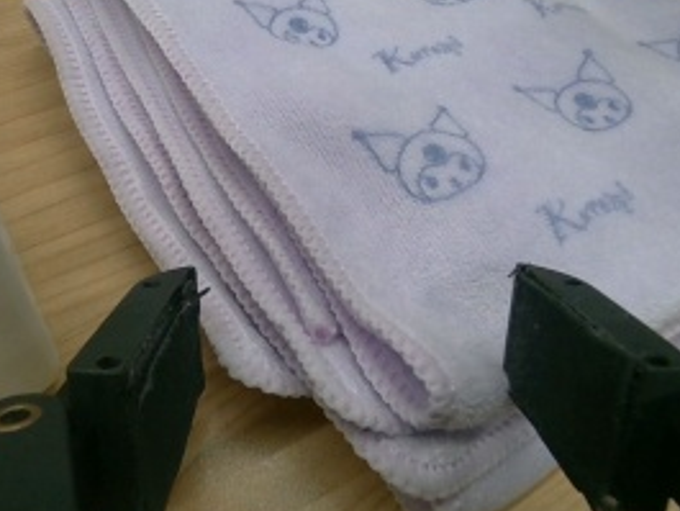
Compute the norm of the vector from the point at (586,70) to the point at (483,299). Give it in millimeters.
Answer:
83mm
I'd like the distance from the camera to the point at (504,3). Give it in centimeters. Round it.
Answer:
17cm
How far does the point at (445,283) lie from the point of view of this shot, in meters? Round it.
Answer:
0.11m
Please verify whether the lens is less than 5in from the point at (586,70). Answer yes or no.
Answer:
no
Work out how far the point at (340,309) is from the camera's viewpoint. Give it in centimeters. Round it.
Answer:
11cm
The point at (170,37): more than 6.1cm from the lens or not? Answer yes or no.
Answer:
yes
